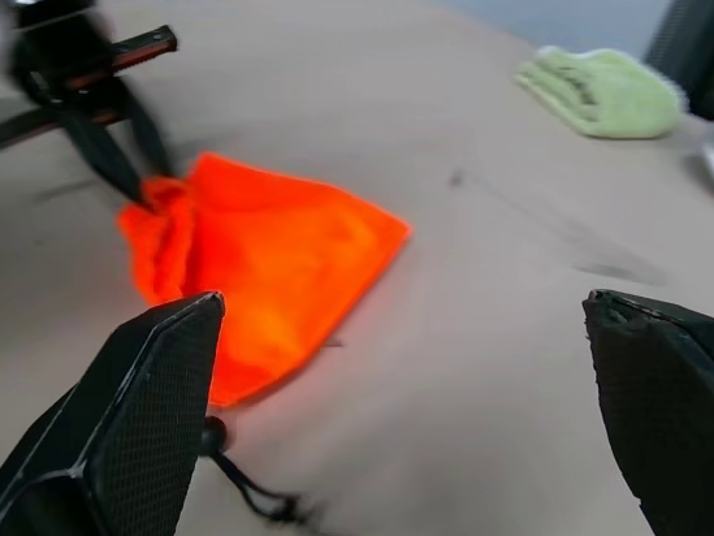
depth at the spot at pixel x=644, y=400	7.8 centimeters
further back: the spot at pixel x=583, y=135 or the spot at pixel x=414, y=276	the spot at pixel x=583, y=135
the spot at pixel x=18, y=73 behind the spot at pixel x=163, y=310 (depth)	19.9 centimeters
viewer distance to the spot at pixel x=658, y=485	7.4 centimeters
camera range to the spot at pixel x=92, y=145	28.5 centimeters
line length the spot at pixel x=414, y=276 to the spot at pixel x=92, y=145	20.1 centimeters
